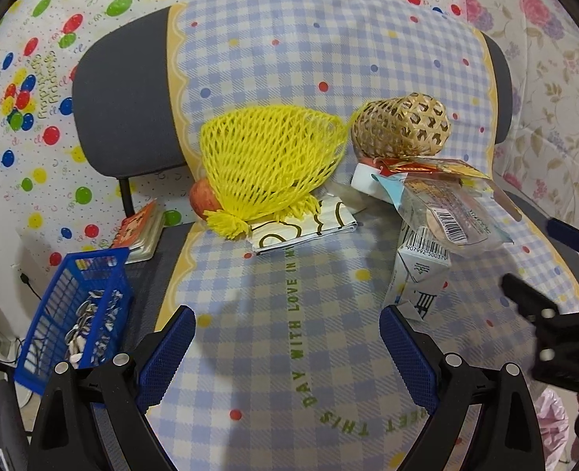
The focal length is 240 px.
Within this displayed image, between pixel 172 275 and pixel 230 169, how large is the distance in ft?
0.455

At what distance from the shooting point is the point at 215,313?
0.211 m

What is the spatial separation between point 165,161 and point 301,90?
0.219 m

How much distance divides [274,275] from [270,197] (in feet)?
0.279

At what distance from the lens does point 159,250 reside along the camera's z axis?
296 millimetres

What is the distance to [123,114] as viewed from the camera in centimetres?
26.0

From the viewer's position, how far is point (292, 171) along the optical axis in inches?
10.05

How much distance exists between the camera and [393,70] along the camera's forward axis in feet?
0.910

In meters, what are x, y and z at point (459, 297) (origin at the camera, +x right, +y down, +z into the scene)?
(0.160, 0.056, 0.181)

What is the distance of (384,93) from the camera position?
29.6cm

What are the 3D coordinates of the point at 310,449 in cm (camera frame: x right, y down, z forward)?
(1.5, 14.2, 11.4)

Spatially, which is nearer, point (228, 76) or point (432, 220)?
point (432, 220)

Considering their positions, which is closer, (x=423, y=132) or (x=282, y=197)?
(x=423, y=132)

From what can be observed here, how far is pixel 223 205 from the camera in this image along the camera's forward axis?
0.274m

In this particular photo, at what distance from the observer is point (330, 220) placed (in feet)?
0.907

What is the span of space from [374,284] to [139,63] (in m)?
0.415

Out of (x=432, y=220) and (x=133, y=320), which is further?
(x=133, y=320)

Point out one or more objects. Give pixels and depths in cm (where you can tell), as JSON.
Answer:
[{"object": "checked cloth", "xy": [284, 328], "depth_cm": 19.1}, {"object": "carton", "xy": [417, 277], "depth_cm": 14.6}, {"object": "chair", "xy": [127, 105], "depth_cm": 25.5}, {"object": "clear wrapper", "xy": [449, 211]}]
